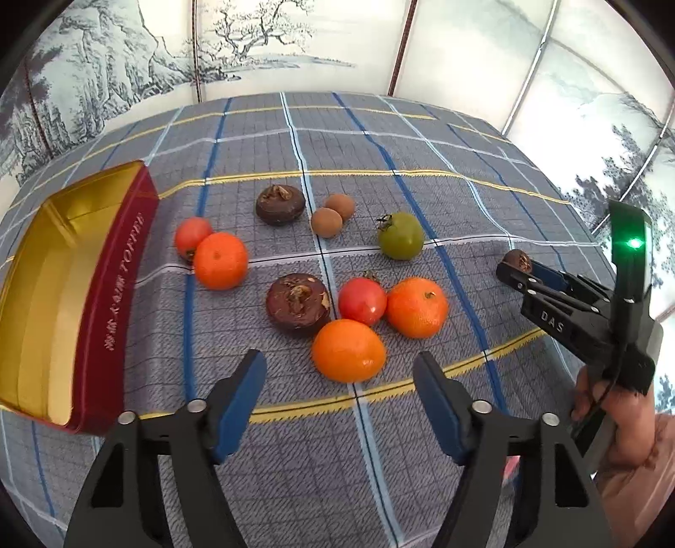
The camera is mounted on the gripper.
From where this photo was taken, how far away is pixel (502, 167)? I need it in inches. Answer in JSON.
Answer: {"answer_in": 14}
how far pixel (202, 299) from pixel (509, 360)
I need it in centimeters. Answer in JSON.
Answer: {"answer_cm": 24}
